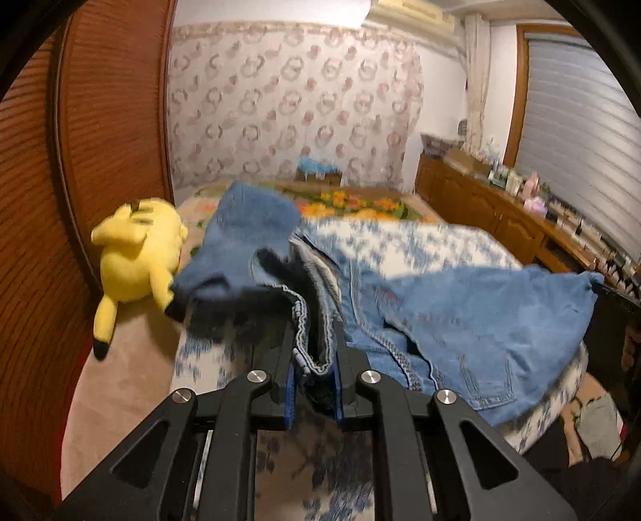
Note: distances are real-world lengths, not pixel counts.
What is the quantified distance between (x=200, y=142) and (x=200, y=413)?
7.156 ft

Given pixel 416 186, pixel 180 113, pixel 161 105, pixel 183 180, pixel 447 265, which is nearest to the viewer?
pixel 447 265

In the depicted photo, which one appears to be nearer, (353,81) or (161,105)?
(161,105)

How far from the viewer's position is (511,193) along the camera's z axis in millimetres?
1313

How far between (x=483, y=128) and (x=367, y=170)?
1.20 metres

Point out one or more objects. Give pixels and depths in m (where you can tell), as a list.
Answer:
- blue-flowered white cloth (408,244): 0.447 m
- wooden slatted doors (80,160)
- yellow plush toy (136,249): 0.446 m
- pants (240,240): 0.317 m

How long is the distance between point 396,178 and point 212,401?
2.38 metres

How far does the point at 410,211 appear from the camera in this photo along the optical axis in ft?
4.44

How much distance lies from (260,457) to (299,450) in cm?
3.2

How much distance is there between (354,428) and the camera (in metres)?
0.07

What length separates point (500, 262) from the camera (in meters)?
0.45

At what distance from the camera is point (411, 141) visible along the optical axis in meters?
1.96

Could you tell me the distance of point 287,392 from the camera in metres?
0.07

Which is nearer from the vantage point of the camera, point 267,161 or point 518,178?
point 518,178

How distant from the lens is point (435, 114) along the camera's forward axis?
1807mm

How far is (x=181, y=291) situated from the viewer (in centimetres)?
23.8

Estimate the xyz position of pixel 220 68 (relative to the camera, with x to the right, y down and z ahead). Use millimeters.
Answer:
(-743, -1583, 1373)

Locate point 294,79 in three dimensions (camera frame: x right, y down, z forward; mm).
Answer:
(-160, -1503, 1551)
